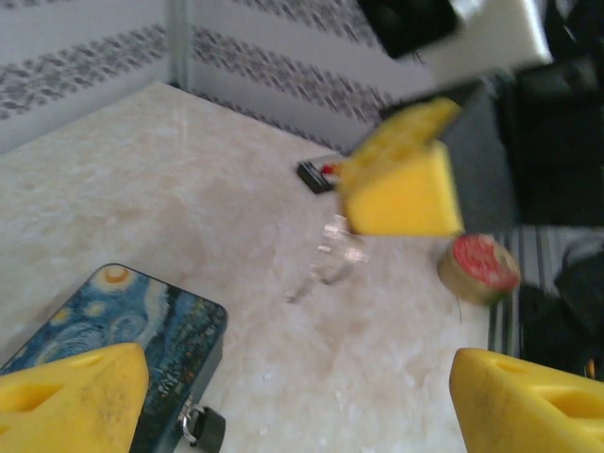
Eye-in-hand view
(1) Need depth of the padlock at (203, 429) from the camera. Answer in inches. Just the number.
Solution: 12
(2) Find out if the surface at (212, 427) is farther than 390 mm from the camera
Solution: nope
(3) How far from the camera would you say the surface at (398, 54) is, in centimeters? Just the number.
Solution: 18
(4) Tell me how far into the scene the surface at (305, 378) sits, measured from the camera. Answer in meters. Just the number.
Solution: 0.38
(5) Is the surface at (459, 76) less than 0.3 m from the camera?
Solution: yep
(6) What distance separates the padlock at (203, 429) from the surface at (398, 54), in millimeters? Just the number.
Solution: 302
